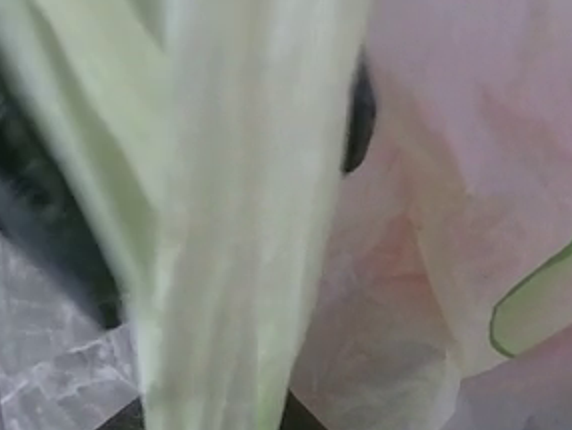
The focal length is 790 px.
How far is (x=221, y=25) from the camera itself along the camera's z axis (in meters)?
0.076

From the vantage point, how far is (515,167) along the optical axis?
13.2cm

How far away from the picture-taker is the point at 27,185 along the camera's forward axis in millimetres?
68

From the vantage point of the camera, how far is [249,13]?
7.6cm

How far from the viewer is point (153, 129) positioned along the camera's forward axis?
76 millimetres

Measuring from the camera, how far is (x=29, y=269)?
32.6 cm

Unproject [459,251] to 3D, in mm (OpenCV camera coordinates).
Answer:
(30, 6, 140)

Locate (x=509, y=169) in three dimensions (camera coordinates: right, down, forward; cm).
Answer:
(3.7, -0.8, 13.2)

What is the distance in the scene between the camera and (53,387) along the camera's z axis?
1.008 ft

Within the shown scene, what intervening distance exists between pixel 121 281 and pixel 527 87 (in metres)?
0.080

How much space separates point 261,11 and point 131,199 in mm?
22

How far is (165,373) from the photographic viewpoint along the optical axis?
0.267ft

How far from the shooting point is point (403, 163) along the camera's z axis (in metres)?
0.136

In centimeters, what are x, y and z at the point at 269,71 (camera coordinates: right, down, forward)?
(-0.2, -1.4, 7.8)
